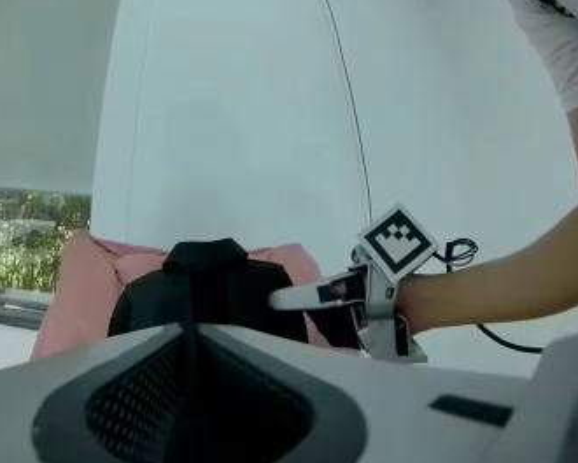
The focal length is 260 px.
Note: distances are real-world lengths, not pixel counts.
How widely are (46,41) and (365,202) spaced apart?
1.30 m

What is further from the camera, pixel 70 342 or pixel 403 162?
pixel 403 162

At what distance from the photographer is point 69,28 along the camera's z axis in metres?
0.55

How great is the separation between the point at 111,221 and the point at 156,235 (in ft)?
0.42

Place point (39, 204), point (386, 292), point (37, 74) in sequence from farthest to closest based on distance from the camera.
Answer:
point (39, 204)
point (37, 74)
point (386, 292)

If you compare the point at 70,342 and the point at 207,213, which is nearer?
the point at 70,342

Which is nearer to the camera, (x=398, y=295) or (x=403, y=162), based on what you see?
(x=398, y=295)

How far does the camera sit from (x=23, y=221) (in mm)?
718

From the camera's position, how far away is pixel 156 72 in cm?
58.1

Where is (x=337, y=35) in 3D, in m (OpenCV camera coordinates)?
(0.230, -0.701, 0.867)

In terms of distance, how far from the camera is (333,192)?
885mm

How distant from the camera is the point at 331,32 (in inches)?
33.65

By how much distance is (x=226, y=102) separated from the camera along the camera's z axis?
0.69 metres

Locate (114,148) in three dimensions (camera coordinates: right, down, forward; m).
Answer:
(-0.428, -0.207, 0.540)

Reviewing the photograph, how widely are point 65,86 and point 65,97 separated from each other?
4.2 cm

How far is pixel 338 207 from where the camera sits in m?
0.90

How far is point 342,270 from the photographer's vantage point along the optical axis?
0.93 metres

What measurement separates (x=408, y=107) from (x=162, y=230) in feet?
3.48

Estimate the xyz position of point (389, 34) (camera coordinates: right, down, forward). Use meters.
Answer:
(0.502, -0.811, 1.010)

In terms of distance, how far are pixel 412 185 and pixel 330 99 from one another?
1.572 feet

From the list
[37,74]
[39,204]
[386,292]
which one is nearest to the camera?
[386,292]

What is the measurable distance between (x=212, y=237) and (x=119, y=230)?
25.3cm

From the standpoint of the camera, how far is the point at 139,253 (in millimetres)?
568
